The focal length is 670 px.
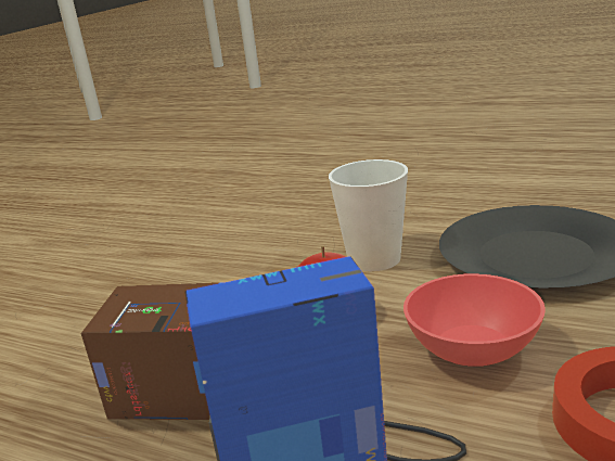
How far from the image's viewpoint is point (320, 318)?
0.323m

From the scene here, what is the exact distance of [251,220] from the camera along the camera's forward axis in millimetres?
845

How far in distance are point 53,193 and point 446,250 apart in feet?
2.154

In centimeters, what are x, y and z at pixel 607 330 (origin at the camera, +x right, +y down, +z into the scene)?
(24.1, 8.1, 54.6)

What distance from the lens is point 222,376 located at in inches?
12.70

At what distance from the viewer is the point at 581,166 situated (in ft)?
2.903

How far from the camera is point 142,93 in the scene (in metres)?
1.707

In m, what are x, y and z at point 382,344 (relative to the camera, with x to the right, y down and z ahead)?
(0.063, 0.096, 0.561)

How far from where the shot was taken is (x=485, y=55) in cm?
160.8

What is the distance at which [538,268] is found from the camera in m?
0.643

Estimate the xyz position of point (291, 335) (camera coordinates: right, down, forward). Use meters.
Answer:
(-0.008, 0.051, 0.323)

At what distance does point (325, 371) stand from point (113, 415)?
0.242m

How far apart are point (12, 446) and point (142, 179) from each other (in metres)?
0.617

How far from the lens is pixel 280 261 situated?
0.727m

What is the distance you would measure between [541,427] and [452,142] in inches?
25.53

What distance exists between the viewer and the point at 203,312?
318 millimetres
